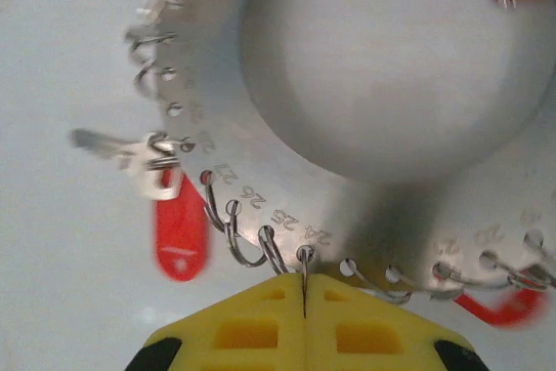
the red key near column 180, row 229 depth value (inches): 6.1
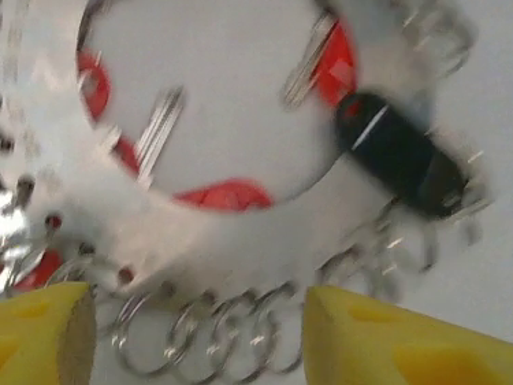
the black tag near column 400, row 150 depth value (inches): 6.3
